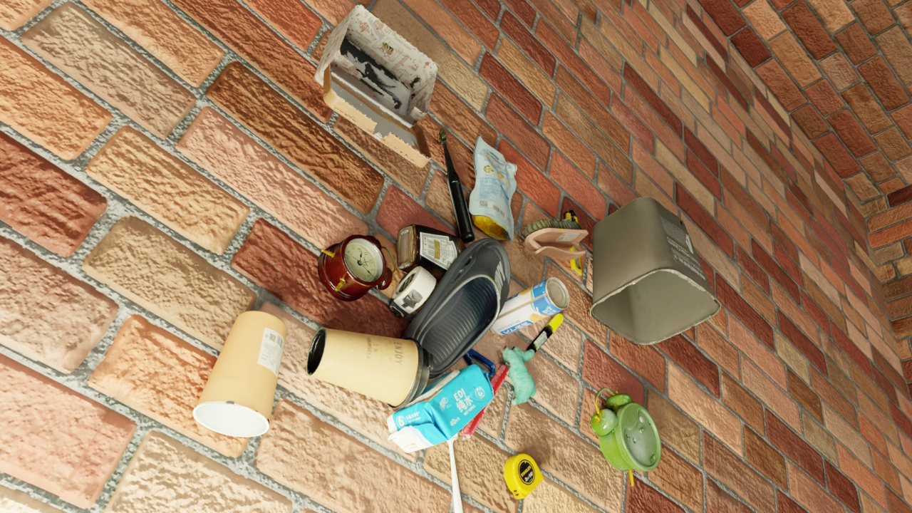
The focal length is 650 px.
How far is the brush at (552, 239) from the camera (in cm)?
121.8
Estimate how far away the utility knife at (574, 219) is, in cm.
130.8
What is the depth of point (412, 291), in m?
0.914
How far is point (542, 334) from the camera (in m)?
1.124
